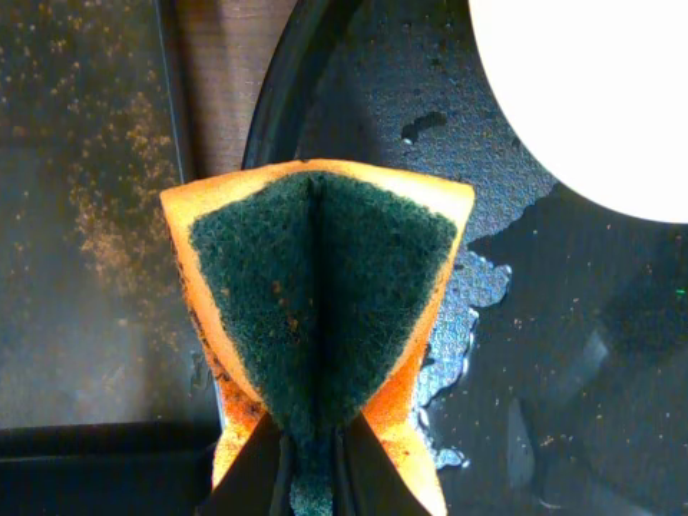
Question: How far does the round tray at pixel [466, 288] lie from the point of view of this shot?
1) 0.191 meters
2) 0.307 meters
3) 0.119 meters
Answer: 1)

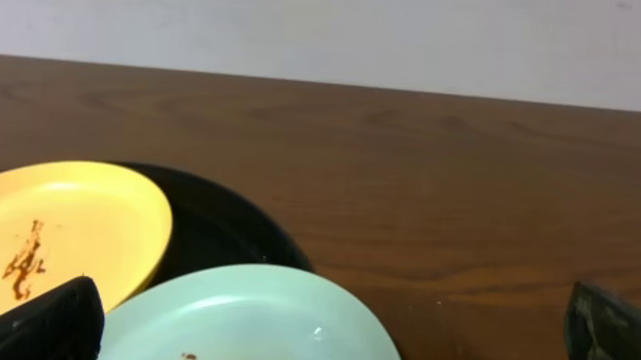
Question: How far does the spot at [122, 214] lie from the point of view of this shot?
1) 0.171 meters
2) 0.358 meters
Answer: 2)

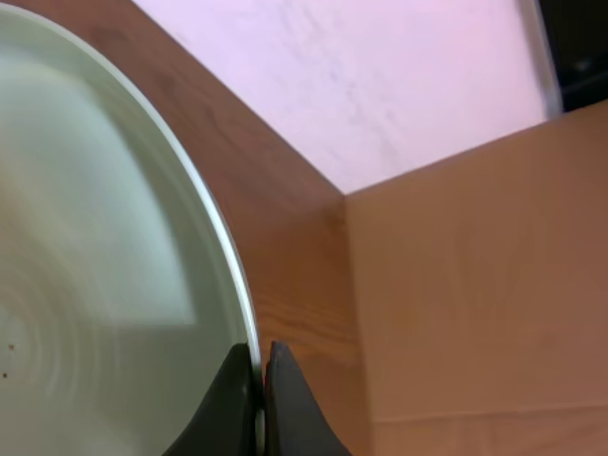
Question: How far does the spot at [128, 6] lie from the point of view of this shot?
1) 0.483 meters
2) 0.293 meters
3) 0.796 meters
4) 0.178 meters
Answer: 1)

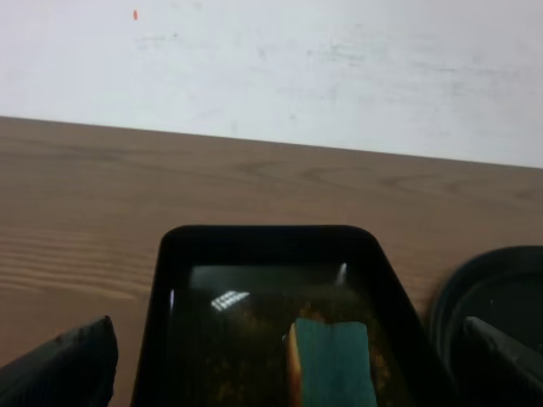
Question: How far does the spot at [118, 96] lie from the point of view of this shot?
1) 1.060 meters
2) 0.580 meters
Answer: 2)

